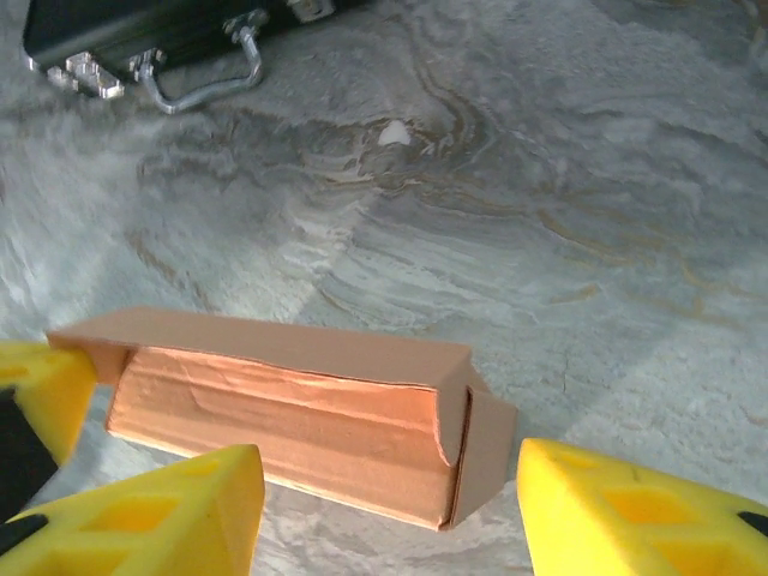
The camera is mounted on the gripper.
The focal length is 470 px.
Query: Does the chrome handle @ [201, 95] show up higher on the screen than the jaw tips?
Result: yes
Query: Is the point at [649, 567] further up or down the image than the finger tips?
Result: down
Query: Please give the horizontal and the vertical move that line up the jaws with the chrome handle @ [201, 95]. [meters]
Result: 0.143 m left / 0.054 m up
